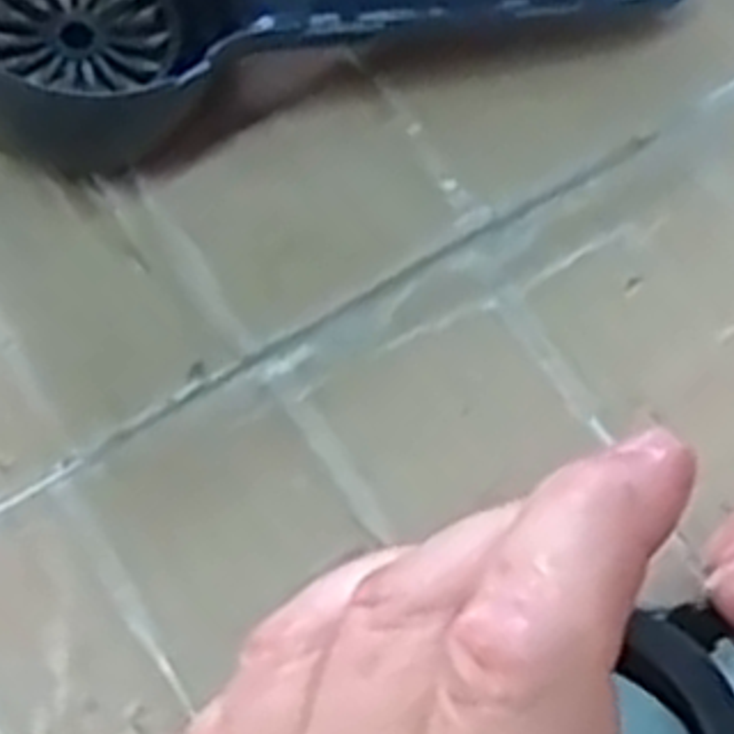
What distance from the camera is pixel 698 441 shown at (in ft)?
0.998

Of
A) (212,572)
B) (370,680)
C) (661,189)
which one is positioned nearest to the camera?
(370,680)

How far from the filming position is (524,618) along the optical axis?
0.678 ft

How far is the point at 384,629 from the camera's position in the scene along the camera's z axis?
224 mm

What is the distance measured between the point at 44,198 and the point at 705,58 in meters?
0.137

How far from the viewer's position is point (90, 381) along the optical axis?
0.989 feet

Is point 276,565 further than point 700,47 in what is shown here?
No

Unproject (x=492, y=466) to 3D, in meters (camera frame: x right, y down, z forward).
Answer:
(0.023, 0.018, 0.300)

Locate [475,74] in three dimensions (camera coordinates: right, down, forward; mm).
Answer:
(22, -59, 328)

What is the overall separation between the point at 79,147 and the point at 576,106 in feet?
0.327

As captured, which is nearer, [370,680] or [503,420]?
[370,680]

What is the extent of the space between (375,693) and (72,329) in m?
0.114

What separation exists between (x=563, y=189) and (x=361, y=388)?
0.192 ft

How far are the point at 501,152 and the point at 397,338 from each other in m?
0.045

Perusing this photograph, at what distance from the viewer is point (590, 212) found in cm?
31.9

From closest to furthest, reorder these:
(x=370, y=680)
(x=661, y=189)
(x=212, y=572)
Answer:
(x=370, y=680) < (x=212, y=572) < (x=661, y=189)

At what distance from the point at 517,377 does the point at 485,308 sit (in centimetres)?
1.4

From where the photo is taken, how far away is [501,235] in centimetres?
31.6

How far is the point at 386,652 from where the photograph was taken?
223 mm

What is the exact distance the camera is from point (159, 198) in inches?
12.41

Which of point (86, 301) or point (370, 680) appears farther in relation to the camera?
point (86, 301)

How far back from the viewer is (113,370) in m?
0.303

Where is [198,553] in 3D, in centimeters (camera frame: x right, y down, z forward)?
(-3.0, 3.3, 28.9)
